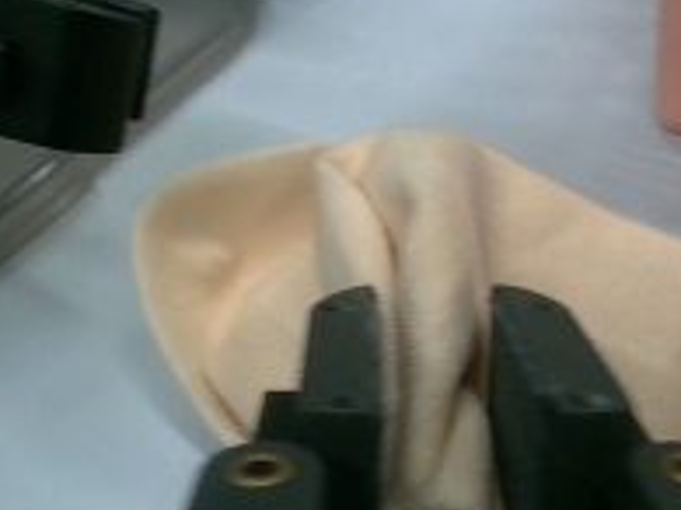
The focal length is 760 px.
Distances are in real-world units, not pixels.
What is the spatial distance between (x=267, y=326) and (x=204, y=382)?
15 mm

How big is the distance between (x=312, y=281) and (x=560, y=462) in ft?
0.24

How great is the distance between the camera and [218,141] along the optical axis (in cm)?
21.5

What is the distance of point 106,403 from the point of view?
15.7 centimetres

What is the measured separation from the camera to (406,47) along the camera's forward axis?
9.00 inches

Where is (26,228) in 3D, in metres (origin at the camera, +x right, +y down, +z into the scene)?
(-0.083, -0.007, 0.204)

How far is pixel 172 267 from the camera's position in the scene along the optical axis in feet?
0.49

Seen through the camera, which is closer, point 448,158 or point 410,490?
point 410,490

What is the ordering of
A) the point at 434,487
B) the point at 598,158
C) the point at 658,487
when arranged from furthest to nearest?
1. the point at 598,158
2. the point at 434,487
3. the point at 658,487

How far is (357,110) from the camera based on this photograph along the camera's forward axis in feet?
0.69

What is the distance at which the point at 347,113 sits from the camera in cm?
21.1

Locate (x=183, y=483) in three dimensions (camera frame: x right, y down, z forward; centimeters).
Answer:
(-2.9, 4.2, 13.7)

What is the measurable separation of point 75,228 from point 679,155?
0.15 meters

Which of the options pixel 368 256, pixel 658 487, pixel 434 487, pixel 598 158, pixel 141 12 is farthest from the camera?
pixel 598 158

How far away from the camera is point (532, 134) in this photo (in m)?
0.19

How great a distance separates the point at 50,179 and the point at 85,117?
0.10 meters

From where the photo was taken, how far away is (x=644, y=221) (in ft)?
0.53

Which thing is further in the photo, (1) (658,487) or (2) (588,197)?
(2) (588,197)

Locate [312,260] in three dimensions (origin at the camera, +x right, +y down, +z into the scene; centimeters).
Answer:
(-0.5, 0.1, 14.4)

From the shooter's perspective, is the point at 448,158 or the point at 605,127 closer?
the point at 448,158

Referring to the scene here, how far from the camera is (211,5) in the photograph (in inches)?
10.33

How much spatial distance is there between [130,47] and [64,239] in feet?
0.27

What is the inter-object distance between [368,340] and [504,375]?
16mm
